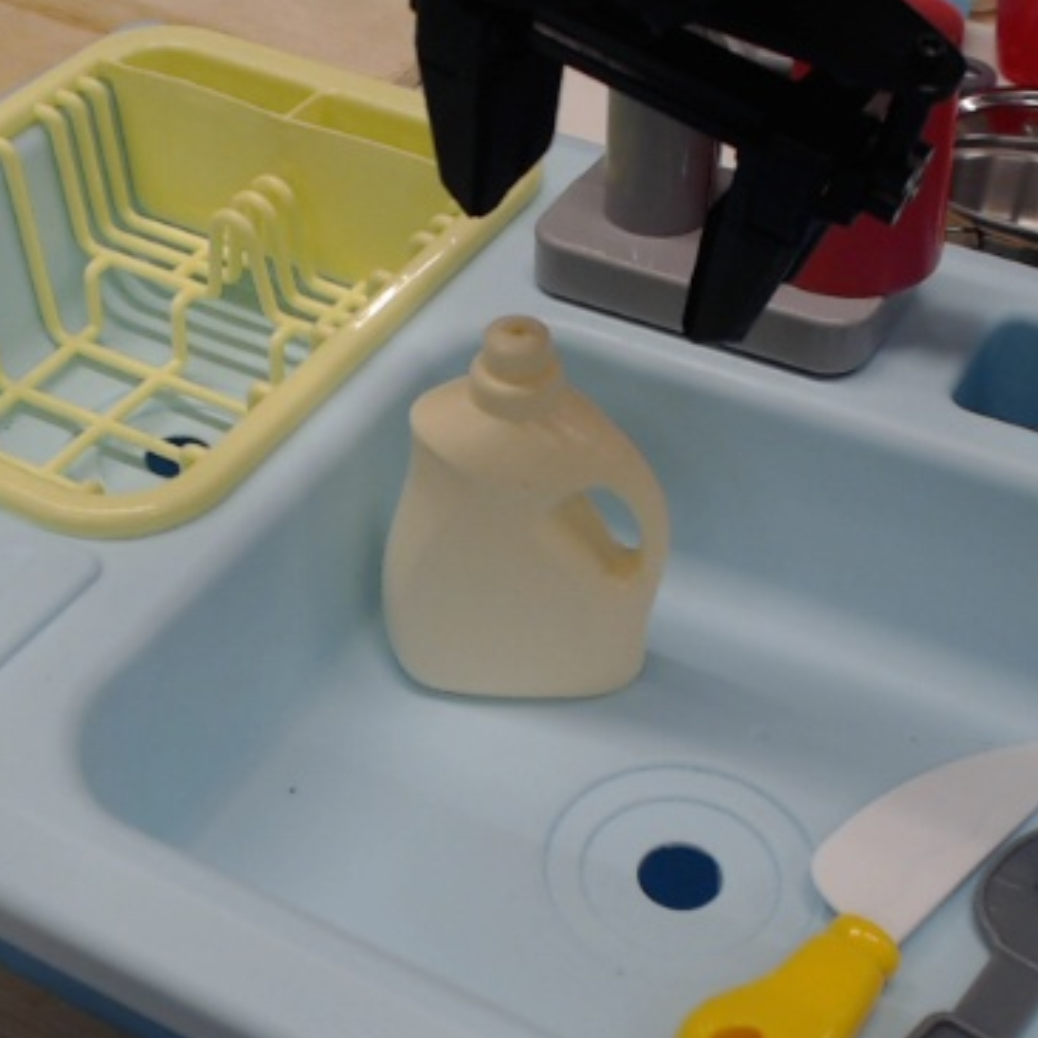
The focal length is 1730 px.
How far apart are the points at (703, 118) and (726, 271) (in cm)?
2.5
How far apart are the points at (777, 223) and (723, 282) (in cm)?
2.0
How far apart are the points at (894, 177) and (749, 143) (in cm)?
2.3
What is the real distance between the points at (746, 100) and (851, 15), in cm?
2.2
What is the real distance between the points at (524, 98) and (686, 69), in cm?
5.7
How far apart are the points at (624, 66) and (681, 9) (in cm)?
2.5
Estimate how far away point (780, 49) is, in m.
0.260
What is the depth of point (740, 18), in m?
0.259
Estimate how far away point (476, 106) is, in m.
0.314
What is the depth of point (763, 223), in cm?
27.8
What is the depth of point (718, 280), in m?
0.294
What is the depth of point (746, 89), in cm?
27.8
